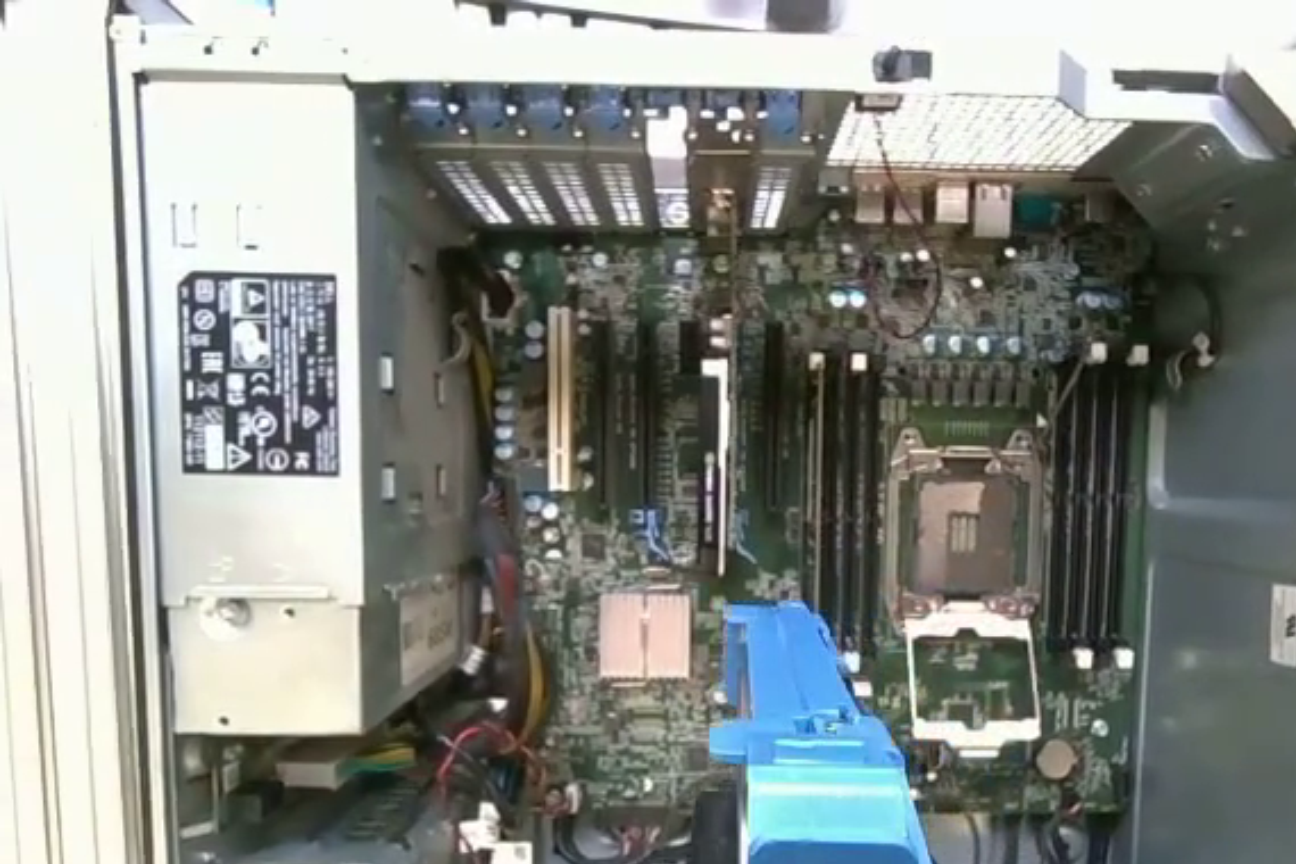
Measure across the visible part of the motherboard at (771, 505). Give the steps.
Physical size ≈ 30.3 cm
Edges: (517, 505), (1135, 505)
Size in pixels = 1135 - 517 = 618 px
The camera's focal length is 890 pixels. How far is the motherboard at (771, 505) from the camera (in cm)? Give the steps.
Distance from the camera = focal length · physical size / size in pixels = 890 · 30.3 / 618 = 43.6 cm
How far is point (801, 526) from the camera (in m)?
0.436
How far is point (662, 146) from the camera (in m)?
0.320
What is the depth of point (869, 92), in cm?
28.0
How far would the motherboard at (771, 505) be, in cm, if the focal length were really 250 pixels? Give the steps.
Distance from the camera = focal length · physical size / size in pixels = 250 · 30.3 / 618 = 12.3 cm
